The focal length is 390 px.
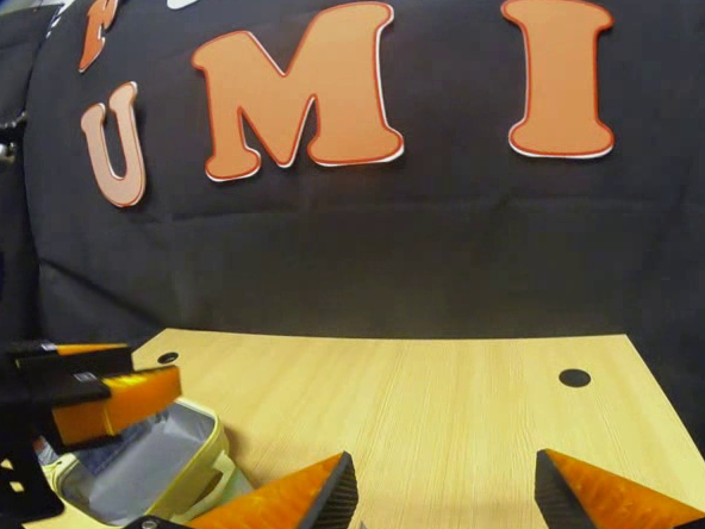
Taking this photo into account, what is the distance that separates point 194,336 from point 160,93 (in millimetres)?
627

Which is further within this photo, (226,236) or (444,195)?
(226,236)

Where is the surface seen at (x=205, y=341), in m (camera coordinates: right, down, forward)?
(-0.357, 0.196, 0.851)

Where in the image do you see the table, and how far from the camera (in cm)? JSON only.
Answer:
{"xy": [456, 411], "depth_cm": 49.7}

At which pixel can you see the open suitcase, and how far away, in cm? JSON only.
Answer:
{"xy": [148, 448], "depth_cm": 47.6}

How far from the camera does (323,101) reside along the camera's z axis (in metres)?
0.544

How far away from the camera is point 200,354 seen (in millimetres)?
791

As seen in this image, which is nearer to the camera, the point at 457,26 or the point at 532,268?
the point at 457,26

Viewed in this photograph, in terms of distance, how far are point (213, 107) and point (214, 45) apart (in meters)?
0.133

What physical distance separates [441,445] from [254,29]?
0.765 meters

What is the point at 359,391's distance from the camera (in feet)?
1.932

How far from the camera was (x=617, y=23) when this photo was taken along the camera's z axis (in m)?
0.349

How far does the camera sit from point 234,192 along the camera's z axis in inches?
26.39

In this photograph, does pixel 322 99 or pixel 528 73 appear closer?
pixel 528 73

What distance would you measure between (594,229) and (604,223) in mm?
20

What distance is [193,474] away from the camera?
1.207 ft

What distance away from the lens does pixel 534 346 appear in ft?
2.049

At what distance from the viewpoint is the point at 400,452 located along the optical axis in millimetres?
438

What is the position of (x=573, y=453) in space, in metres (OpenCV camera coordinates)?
(0.262, 0.265, 0.360)
